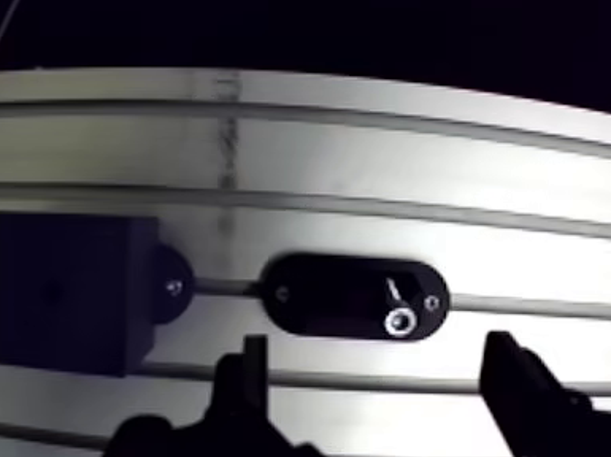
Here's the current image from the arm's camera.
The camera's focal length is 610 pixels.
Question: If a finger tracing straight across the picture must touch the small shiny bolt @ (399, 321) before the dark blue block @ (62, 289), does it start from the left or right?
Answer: Right.

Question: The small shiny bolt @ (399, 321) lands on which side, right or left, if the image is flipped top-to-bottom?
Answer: Right.

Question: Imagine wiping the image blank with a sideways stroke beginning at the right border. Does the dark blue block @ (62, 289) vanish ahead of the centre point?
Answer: No.

